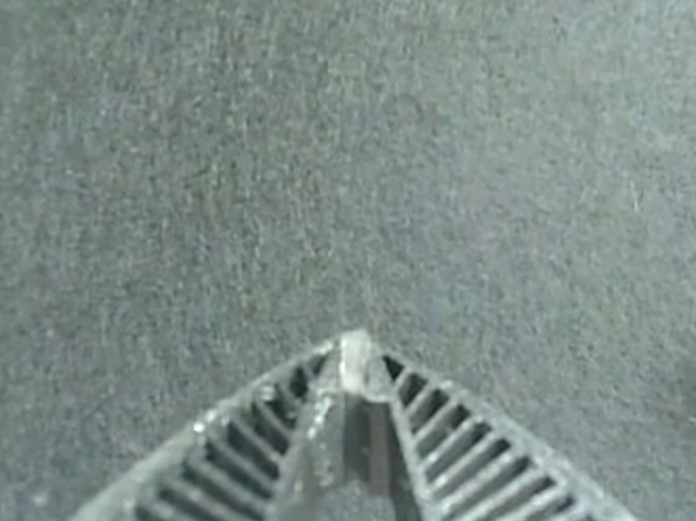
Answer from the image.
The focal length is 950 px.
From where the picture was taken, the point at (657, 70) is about 17.3 cm away.
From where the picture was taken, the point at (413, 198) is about 17.1 cm away.
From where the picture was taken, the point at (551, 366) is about 15.8 cm away.
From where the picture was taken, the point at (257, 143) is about 17.8 cm away.
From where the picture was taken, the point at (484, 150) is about 17.2 cm away.
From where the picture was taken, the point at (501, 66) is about 17.7 cm away.
